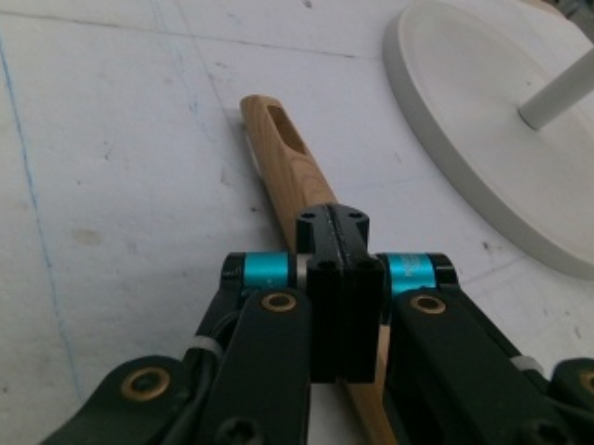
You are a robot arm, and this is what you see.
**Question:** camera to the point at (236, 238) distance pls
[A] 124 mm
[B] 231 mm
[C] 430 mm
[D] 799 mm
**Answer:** [A]

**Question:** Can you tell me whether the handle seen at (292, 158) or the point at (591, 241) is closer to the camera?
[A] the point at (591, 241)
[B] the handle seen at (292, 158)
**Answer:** [B]

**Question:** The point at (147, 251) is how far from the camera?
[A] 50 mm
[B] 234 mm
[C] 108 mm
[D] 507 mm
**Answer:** [C]

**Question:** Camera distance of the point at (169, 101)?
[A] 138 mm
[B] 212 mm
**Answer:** [A]

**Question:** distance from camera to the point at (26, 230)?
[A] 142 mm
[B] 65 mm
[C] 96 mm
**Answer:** [C]

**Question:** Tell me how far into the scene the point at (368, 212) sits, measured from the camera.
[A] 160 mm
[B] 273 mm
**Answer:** [A]

